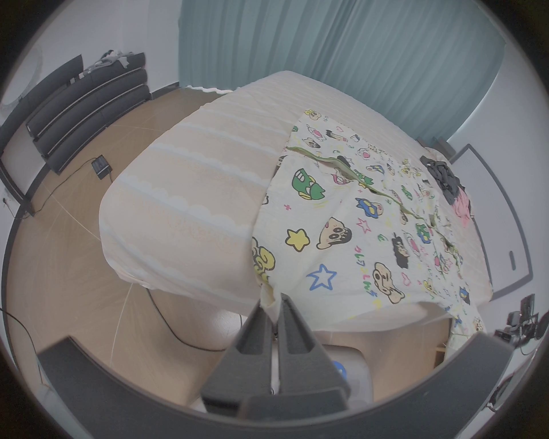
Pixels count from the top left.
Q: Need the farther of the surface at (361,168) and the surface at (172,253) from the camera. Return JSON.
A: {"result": "surface at (361,168)"}
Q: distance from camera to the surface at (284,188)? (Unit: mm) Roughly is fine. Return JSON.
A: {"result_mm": 168}
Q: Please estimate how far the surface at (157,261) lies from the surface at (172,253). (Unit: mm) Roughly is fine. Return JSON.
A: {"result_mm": 25}
